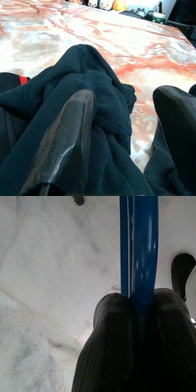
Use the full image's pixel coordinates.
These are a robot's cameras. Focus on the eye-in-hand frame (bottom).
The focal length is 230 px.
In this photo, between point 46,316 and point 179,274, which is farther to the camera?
point 46,316

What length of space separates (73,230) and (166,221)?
25.5 centimetres

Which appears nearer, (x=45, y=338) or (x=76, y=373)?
(x=76, y=373)

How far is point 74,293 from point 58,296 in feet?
0.169

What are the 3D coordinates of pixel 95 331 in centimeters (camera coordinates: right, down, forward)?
(-0.1, 1.2, 7.1)

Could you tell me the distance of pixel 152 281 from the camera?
0.072 meters

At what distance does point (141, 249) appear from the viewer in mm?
69

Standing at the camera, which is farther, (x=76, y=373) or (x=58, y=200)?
(x=58, y=200)

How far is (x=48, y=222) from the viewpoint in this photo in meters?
0.645

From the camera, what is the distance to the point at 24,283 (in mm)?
699

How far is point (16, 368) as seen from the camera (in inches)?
30.34

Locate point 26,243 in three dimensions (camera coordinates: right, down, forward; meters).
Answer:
(-0.204, -0.145, 0.673)

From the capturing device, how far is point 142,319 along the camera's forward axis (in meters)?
0.075

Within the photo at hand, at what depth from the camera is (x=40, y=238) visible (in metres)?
0.660

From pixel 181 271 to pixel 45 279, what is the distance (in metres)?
0.388

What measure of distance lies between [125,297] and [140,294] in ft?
0.035

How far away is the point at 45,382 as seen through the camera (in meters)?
0.755

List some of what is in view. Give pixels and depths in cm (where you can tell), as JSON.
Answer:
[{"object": "pale tiled floor", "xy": [25, 265], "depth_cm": 68.6}, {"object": "blue hanger", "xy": [139, 222]}]
